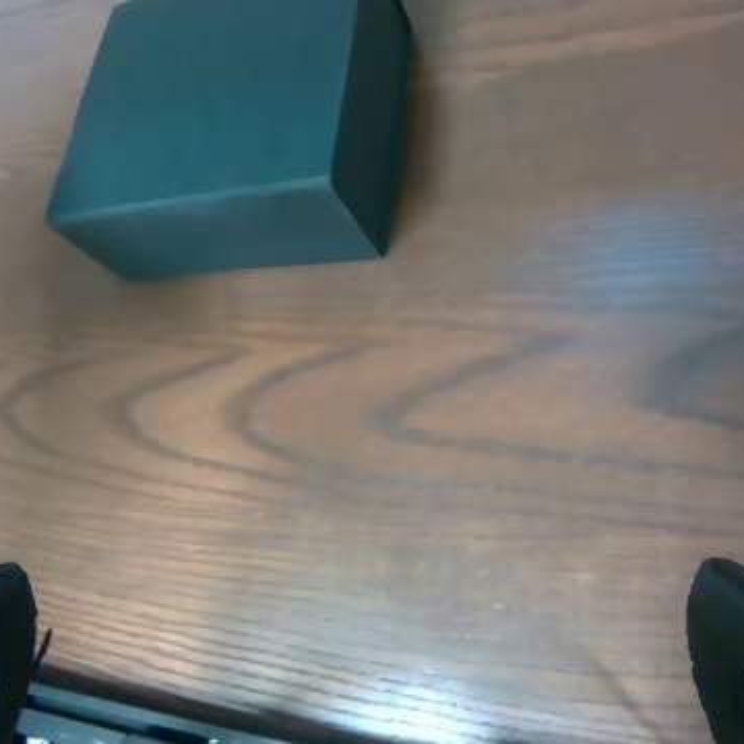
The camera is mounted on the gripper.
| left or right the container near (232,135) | left |
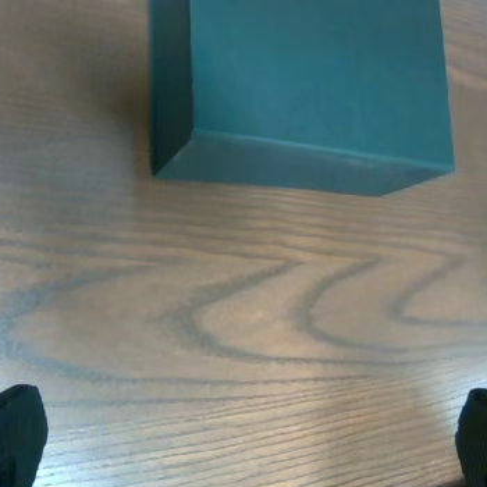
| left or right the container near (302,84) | right |
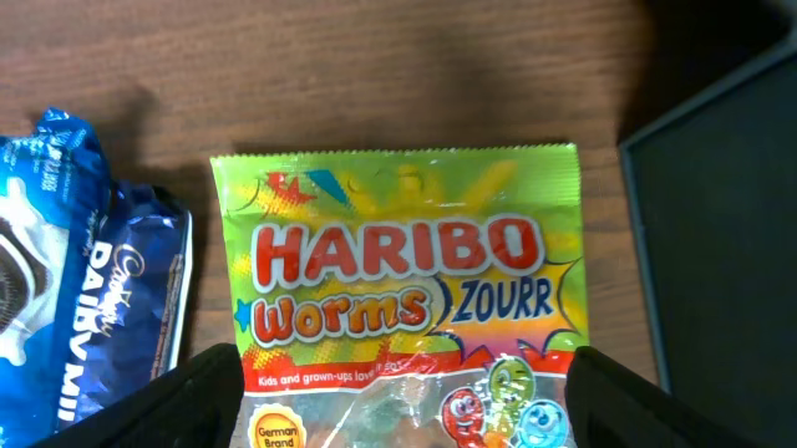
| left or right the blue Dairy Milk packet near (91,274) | left |
